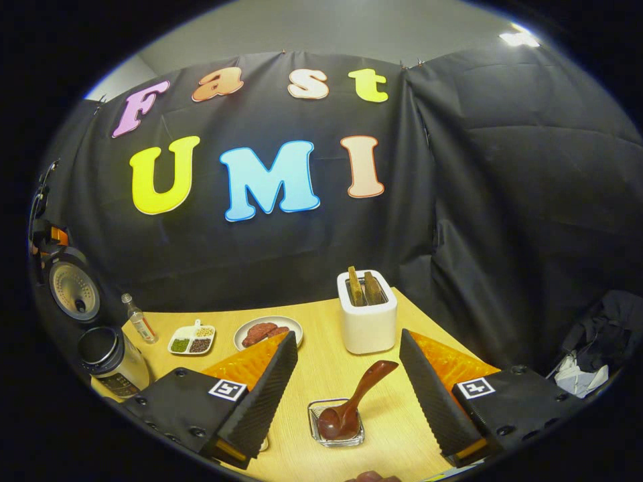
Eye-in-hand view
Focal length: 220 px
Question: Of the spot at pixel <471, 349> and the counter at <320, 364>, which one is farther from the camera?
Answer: The spot at pixel <471, 349>.

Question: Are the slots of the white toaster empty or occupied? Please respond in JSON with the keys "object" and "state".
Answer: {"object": "white toaster", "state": "occupied"}

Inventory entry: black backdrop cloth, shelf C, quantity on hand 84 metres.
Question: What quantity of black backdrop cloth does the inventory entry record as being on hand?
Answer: 84 metres

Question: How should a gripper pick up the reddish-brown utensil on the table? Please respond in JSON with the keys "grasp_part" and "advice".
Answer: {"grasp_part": "handle", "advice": "Grip the raised handle gently and lift upward, taking care not to tip the small dish beneath it."}

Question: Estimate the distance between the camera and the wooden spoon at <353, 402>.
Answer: ~22.6 centimetres.

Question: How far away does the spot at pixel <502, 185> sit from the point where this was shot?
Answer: ~57.2 centimetres.

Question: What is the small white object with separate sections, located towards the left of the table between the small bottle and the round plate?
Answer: A divided condiment dish

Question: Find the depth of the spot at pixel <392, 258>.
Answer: ~94.1 centimetres.

